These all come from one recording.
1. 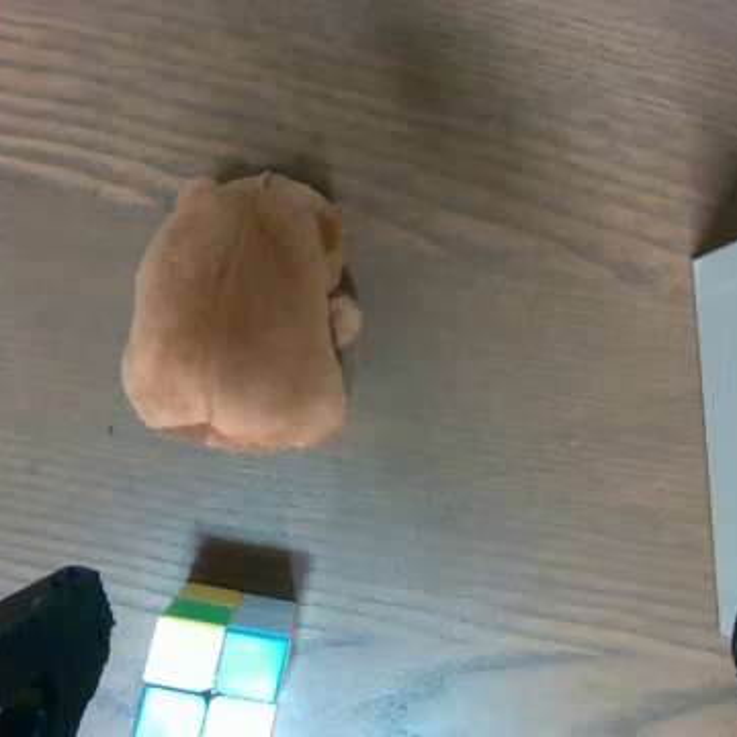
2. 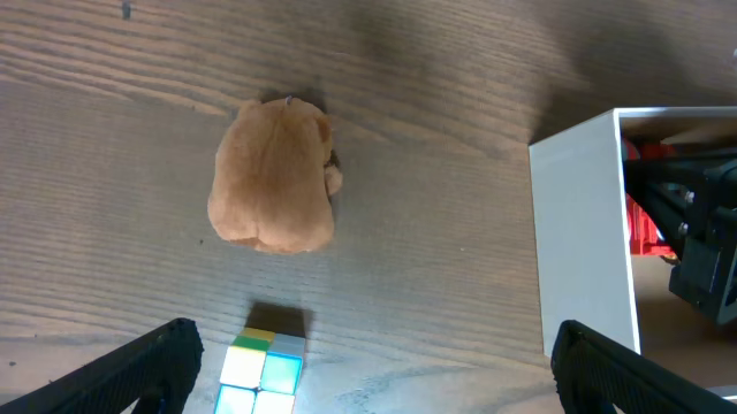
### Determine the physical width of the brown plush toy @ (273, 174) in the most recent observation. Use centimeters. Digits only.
9.4

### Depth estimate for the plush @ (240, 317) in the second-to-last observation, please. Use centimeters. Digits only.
22.6

